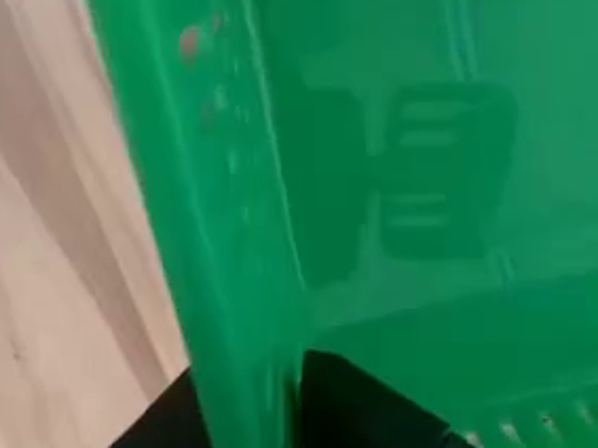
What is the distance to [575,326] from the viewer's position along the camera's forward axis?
0.19m

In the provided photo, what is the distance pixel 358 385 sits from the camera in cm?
9.1

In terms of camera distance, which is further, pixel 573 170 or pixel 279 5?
pixel 573 170

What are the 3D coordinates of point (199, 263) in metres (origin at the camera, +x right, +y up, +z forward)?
(-0.009, -0.004, 0.063)

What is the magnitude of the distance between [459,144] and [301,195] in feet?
0.13

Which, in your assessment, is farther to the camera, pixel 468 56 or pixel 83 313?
pixel 83 313

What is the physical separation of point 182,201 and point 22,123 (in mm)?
226

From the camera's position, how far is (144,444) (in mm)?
68

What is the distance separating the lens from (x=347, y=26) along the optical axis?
155mm

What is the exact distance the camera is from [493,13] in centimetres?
16.1

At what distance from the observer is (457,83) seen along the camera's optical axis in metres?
0.16

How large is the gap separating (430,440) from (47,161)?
229 mm

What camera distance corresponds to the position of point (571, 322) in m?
0.19

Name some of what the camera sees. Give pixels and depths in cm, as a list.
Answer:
- green basket (552, 187): 17.7 cm

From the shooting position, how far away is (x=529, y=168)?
17.4cm

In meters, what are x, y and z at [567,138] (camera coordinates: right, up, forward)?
(0.063, 0.020, 0.174)

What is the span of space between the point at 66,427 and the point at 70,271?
0.08 metres

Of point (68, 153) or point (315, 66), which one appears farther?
point (68, 153)
